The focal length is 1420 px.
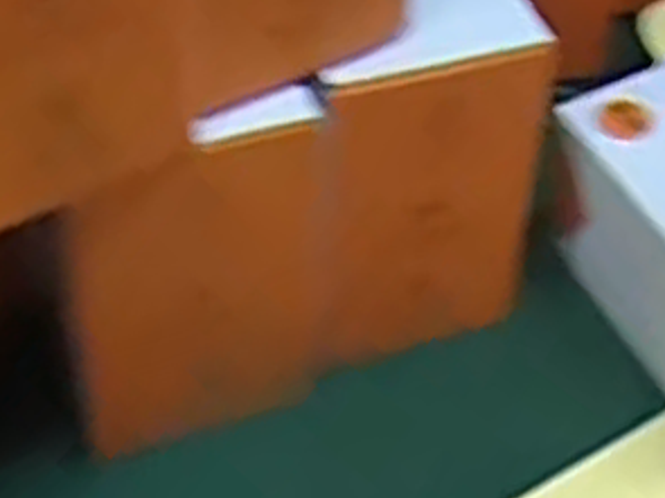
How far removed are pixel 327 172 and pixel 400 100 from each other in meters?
0.03

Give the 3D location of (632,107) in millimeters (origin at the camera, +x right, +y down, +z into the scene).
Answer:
(89, -42, 414)

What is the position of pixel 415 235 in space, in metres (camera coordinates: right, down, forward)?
(0.023, -0.004, 0.400)

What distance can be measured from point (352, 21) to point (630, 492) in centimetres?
15.7

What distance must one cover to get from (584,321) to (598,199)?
48 mm

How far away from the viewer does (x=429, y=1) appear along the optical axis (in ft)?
1.26

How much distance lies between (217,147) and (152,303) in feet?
0.16

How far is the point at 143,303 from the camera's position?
35.7 centimetres

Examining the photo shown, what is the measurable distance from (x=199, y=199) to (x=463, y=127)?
76 millimetres

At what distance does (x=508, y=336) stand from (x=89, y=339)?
13.9 cm

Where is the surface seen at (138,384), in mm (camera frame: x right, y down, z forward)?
(-50, 35, 381)

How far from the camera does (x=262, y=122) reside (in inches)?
13.17

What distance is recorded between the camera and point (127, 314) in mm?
357

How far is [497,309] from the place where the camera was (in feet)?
1.43

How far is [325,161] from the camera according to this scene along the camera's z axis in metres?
0.36

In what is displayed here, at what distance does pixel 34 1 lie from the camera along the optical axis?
0.27 meters

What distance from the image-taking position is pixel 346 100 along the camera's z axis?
1.134ft

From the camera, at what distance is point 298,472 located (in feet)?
1.49
